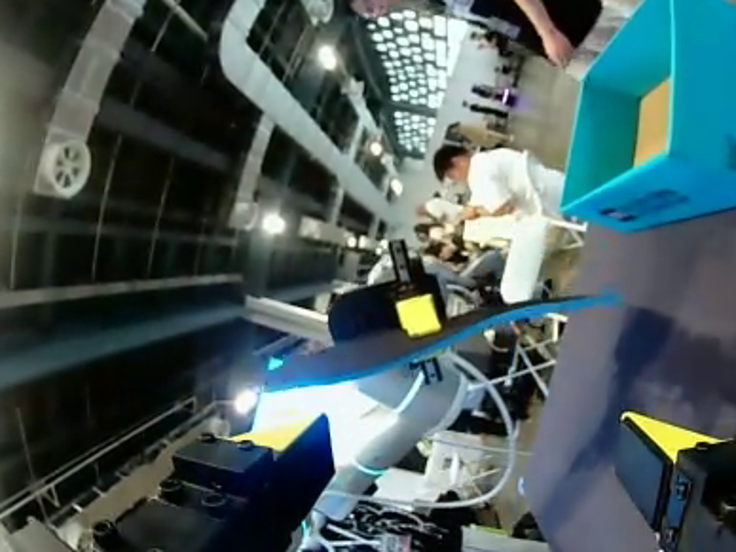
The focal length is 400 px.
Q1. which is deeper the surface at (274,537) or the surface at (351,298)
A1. surface at (351,298)

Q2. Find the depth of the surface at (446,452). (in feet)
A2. 14.4

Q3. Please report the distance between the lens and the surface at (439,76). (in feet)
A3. 23.3

